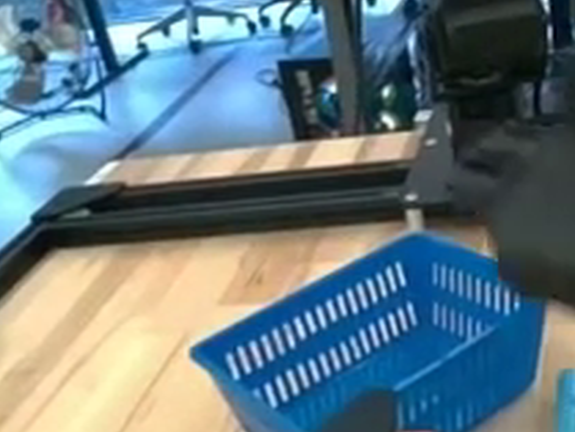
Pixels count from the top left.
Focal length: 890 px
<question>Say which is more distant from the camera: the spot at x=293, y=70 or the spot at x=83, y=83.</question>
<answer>Looks like the spot at x=83, y=83.</answer>
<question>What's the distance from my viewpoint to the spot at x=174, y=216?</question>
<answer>Estimated at 0.73 m.</answer>
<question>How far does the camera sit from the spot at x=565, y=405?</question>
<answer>The camera is 0.41 m from the spot at x=565, y=405.</answer>
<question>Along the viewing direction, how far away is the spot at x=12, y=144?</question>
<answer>It's about 4.24 m away.</answer>
